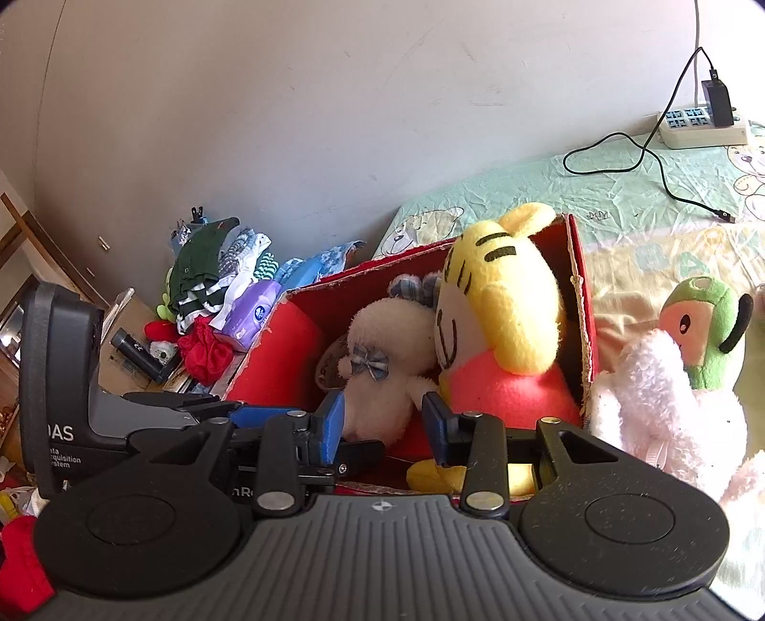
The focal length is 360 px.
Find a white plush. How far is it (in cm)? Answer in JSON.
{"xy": [397, 326], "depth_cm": 26.8}
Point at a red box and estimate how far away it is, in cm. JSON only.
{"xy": [277, 371], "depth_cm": 34.8}
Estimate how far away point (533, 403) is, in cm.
15.1
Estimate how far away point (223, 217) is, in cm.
95.1
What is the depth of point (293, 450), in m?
0.074
